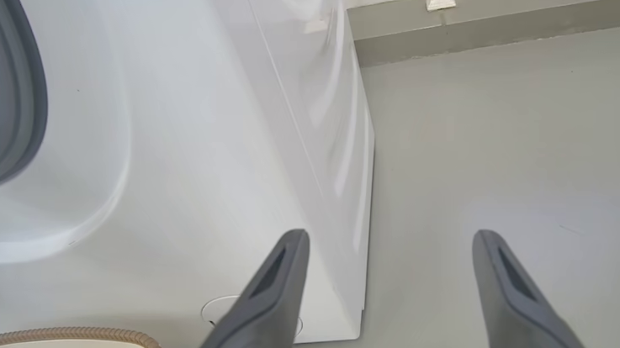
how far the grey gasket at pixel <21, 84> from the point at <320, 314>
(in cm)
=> Close to 30.6 centimetres.
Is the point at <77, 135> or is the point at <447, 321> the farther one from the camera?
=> The point at <447, 321>, it's more distant.
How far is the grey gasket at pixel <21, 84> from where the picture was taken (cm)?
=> 29.4 centimetres, roughly.
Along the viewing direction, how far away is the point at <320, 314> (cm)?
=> Maybe 41.6 centimetres.
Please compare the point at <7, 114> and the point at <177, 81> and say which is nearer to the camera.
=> Going with the point at <177, 81>.
